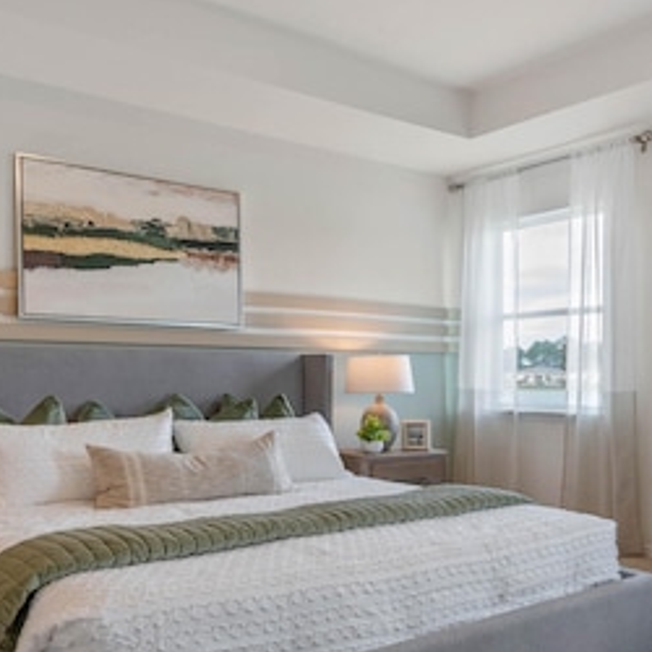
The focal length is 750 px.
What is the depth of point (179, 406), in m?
4.02
